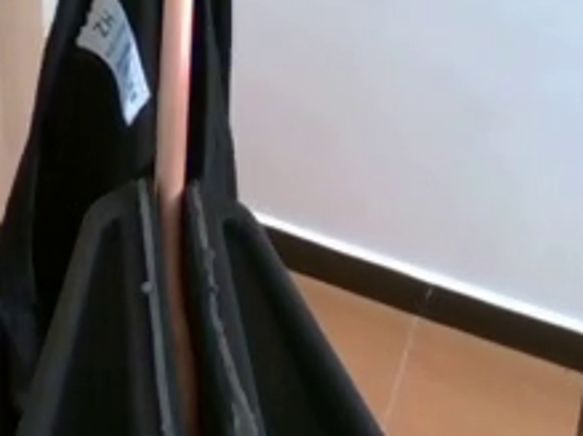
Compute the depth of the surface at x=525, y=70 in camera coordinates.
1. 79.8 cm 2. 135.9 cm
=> 2.
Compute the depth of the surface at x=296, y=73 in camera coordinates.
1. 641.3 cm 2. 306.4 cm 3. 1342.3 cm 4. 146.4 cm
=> 4.
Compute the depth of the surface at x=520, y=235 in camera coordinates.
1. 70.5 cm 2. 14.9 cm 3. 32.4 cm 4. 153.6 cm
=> 4.
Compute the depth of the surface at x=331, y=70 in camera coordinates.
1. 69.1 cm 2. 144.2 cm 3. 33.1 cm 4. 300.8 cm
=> 2.
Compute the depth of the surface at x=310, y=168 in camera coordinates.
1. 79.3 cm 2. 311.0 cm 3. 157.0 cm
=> 3.
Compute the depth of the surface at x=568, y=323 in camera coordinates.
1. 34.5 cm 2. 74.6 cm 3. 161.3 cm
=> 3.
